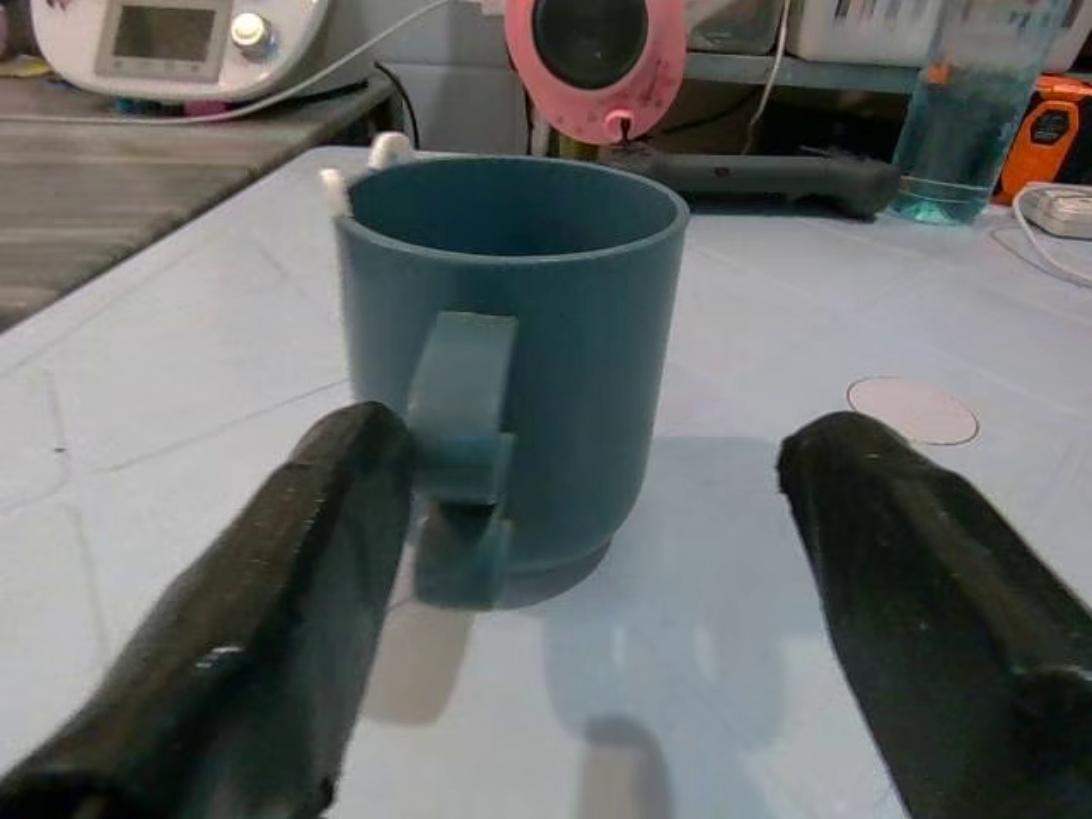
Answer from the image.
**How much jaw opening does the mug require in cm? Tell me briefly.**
7cm, roughly.

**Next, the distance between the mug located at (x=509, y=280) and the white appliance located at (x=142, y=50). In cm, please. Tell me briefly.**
Roughly 68cm.

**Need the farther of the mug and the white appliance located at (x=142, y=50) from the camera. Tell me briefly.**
The white appliance is further.

